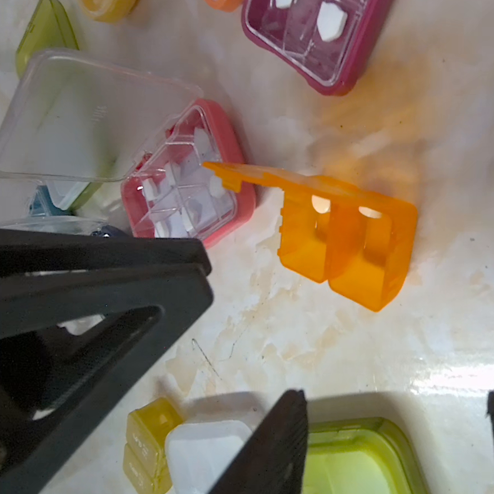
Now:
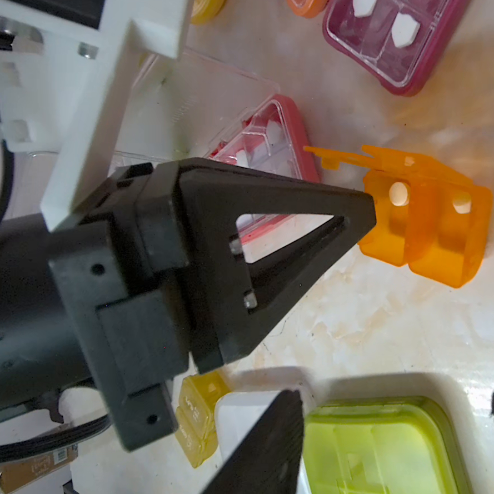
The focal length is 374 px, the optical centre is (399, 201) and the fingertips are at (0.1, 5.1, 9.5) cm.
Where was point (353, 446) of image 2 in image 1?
[309, 478]
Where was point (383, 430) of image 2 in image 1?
[337, 460]
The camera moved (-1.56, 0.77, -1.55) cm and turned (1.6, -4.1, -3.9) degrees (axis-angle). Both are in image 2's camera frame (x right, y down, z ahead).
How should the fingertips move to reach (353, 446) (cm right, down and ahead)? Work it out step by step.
Match in image 1: (309, 478)
Lens distortion: small
With the camera's turn undone = (309, 478) rotated by (-1.6, 4.1, 3.9) degrees = (316, 484)
Parallax in y = 484 - 446 = 38 px
Pixels from centre = 484 - 201 = 283 px
Depth = (focal length * move down - pixels from centre * move ahead) / parallax = (374 * 0.77 - 283 * (-1.55)) / 38 = (287.98 - (-438.65)) / 38 = 726.63 / 38 = 19.1 cm
Right of the camera ≈ -2.3 cm
Down from the camera ≈ 11.7 cm
Offset = (right, down, depth) - fingertips = (-2.3, 11.7, 19.1) - (0.1, 5.1, 9.5) = (-2.4, 6.6, 9.6) cm
If I closed now, would that point be between the fingertips? no
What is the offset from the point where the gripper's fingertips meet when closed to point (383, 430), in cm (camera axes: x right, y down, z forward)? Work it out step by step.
Match in image 1: (337, 460)
Lens distortion: small
With the camera's turn undone = (337, 460) rotated by (-1.6, 4.1, 3.9) degrees = (345, 469)
Parallax in y = 469 - 430 = 39 px
Pixels from centre = 469 - 201 = 268 px
Depth = (focal length * move down - pixels from centre * move ahead) / parallax = (374 * 0.77 - 268 * (-1.55)) / 39 = (287.98 - (-415.4)) / 39 = 703.38 / 39 = 18.0 cm
Right of the camera ≈ -0.8 cm
Down from the camera ≈ 10.3 cm
Offset = (right, down, depth) - fingertips = (-0.8, 10.3, 18.0) - (0.1, 5.1, 9.5) = (-0.9, 5.2, 8.5) cm
If I closed now, would that point be between the fingertips? no
